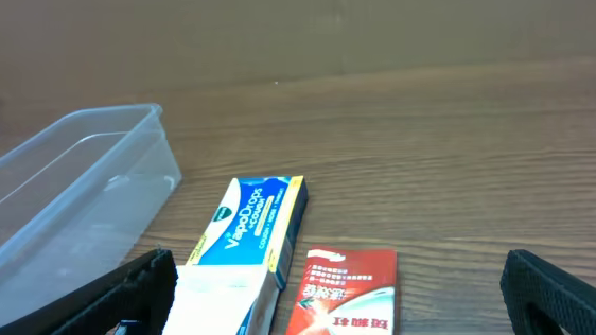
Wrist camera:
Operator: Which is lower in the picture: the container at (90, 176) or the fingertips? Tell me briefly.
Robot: The fingertips are lower in the picture.
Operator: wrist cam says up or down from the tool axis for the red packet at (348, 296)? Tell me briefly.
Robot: The gripper should go down.
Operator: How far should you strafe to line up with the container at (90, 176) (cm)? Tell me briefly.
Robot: 21 cm to the left, more or less.
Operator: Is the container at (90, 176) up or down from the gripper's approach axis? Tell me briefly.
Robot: The gripper should go down.
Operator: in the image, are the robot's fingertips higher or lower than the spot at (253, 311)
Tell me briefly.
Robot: In the image, the robot's fingertips appear higher than the spot at (253, 311).
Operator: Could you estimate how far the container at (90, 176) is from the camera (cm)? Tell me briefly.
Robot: I'd estimate 29 cm.
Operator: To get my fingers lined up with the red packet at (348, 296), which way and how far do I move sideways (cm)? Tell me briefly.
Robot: 1 cm to the right.
